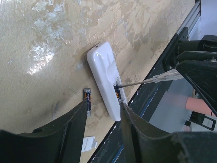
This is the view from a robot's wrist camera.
[INFO] point (207,119) observed depth: 2.010m.
[INFO] true distance point (25,131) to the black rail near (149,98): 0.278m.
[INFO] further back: the beige marbled table near (51,40) or the black rail near (149,98): The black rail.
[INFO] nearer of point (95,51) and point (6,21): Point (6,21).
[INFO] point (25,131) camera distance: 0.143m.
[INFO] depth at point (199,139): 0.033m.
[INFO] point-to-point distance the beige marbled table near (51,40)–point (95,51): 0.054m.
[INFO] point (197,125) distance from lens: 2.012m.
